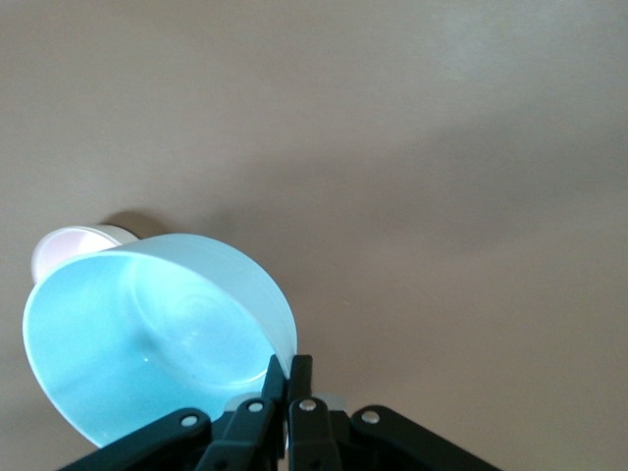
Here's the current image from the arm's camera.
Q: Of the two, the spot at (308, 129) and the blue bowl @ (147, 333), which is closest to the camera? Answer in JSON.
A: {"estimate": "blue bowl @ (147, 333)"}
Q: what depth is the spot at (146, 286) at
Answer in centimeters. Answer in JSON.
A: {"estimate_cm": 18.5}
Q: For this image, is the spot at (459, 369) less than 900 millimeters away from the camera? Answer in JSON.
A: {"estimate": true}
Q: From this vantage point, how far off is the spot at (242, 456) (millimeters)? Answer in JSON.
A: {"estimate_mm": 87}
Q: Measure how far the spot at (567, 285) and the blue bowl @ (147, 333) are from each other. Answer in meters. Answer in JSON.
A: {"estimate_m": 0.384}
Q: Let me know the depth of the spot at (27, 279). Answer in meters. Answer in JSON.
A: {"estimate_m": 0.471}
